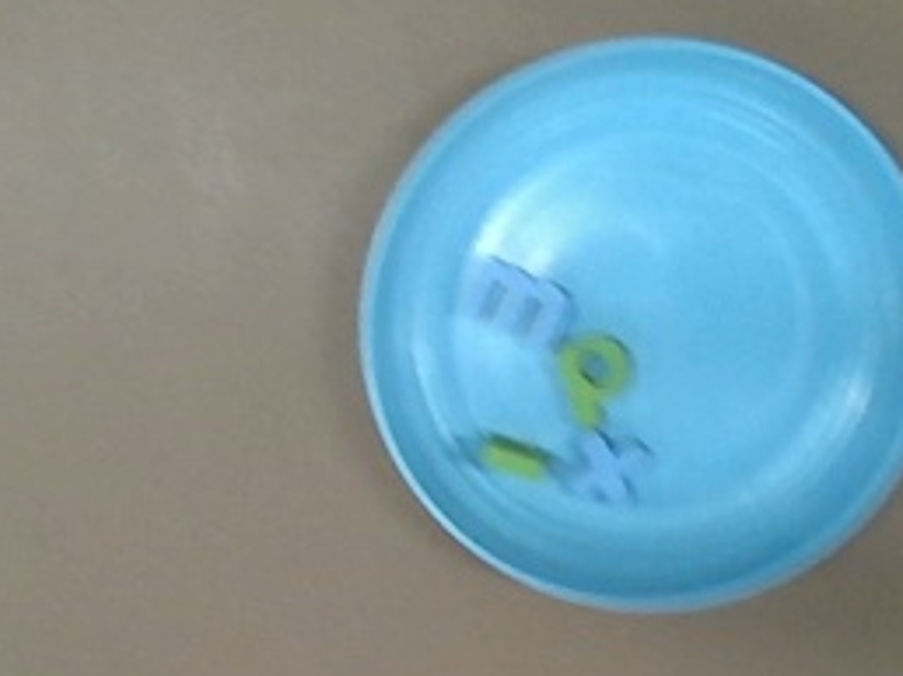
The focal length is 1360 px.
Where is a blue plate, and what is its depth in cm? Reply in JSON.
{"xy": [649, 309], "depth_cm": 49.2}
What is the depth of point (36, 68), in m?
0.518
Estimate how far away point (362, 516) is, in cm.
52.5
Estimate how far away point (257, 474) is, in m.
0.529
